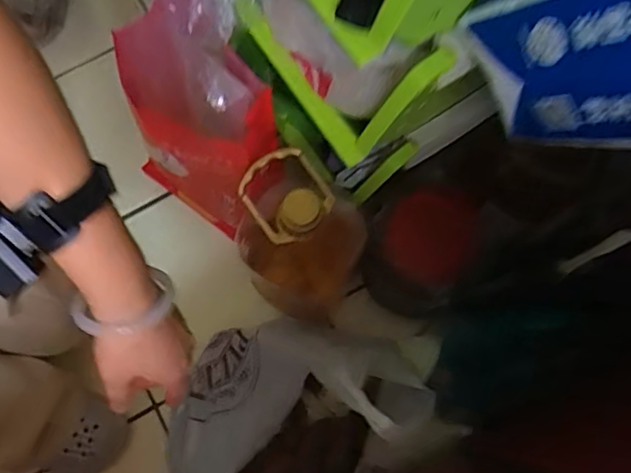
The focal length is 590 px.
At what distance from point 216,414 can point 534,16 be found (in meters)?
0.62

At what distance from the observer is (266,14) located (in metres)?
0.70

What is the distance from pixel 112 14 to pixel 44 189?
878 millimetres

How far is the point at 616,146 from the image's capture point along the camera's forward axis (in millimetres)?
477

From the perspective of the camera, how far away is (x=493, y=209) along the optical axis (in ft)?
2.61

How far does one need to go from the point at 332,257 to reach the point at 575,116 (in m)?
0.45

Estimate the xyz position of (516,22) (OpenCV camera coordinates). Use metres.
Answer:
(0.161, -0.172, 0.480)

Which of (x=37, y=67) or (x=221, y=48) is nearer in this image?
(x=37, y=67)

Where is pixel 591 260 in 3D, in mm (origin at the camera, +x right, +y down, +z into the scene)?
(302, 27, 656)

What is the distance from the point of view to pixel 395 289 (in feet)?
2.89

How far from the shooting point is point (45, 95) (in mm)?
328

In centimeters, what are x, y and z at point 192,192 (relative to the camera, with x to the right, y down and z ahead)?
(-19.2, -6.9, 91.6)

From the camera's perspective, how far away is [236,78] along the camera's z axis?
670 mm

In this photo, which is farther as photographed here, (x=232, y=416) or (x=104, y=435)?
(x=104, y=435)

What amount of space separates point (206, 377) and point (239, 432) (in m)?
0.09

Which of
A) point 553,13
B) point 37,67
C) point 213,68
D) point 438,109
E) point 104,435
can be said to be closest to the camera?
point 37,67

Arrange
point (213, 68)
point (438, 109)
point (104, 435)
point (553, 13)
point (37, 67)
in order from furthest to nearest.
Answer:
point (104, 435) → point (438, 109) → point (213, 68) → point (553, 13) → point (37, 67)

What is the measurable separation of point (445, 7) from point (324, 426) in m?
0.60

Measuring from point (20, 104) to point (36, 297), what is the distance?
49.6 centimetres

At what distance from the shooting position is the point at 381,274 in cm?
88.7

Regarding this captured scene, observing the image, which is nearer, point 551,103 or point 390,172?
point 551,103

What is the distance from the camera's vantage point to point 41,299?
749mm

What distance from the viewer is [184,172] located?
0.84 meters
